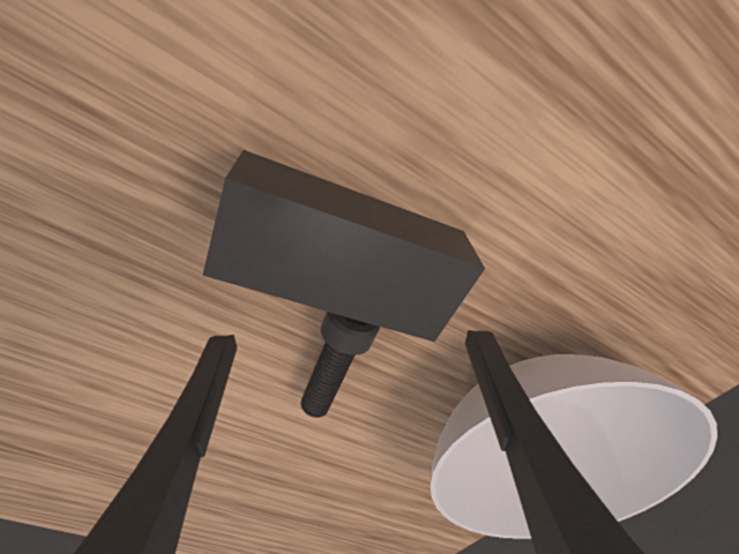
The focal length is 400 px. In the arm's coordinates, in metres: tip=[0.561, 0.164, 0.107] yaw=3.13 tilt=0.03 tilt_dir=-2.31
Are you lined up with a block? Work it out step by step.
Block: at (338, 249)
Going straight down, the gripper lands at: (347, 250)
Gap right in the picture ≈ -0.003 m
Gap up in the picture ≈ 0.000 m
Picture right, in the arm's axes = (cos(yaw), sin(yaw)) = (cos(3.13), sin(3.13)) = (-1.000, 0.012)
Picture up, in the arm's axes = (-sin(yaw), cos(yaw)) = (-0.012, -1.000)
Move = gap right * picture right + gap up * picture up = -0.003 * (-1.000, 0.012) + 0.000 * (-0.012, -1.000) = (0.003, 0.000) m
New position = tip + move = (0.561, 0.164) + (0.003, 0.000) = (0.564, 0.164) m
Distance to move = sqrt(0.003^2 + 0.000^2) = 0.003 m
Lined up (within 0.02 m)? 0.003 < 0.02, so yes
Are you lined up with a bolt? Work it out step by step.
Bolt: at (335, 360)
Going straight down, the gripper lands at: (347, 250)
Gap right in the picture ≈ -0.007 m
Gap up in the picture ≈ -0.080 m
Picture right, in the arm's axes = (cos(yaw), sin(yaw)) = (cos(3.13), sin(3.13)) = (-1.000, 0.012)
Picture up, in the arm's axes = (-sin(yaw), cos(yaw)) = (-0.012, -1.000)
Move = gap right * picture right + gap up * picture up = -0.007 * (-1.000, 0.012) + (-0.080) * (-0.012, -1.000) = (0.008, 0.080) m
New position = tip + move = (0.561, 0.164) + (0.008, 0.080) = (0.569, 0.244) m
Distance to move = sqrt(0.008^2 + 0.080^2) = 0.080 m
Lined up (within 0.02 m)? 0.080 >= 0.02, so no
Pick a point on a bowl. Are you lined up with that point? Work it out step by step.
Bowl: at (591, 427)
Going straight down, the gripper lands at: (347, 250)
Gap right in the picture ≈ 0.177 m
Gap up in the picture ≈ -0.170 m
Picture right, in the arm's axes = (cos(yaw), sin(yaw)) = (cos(3.13), sin(3.13)) = (-1.000, 0.012)
Picture up, in the arm's axes = (-sin(yaw), cos(yaw)) = (-0.012, -1.000)
Move = gap right * picture right + gap up * picture up = 0.177 * (-1.000, 0.012) + (-0.170) * (-0.012, -1.000) = (-0.175, 0.172) m
New position = tip + move = (0.561, 0.164) + (-0.175, 0.172) = (0.386, 0.336) m
Distance to move = sqrt((-0.175)^2 + 0.172^2) = 0.245 m
Lined up (within 0.02 m)? 0.245 >= 0.02, so no
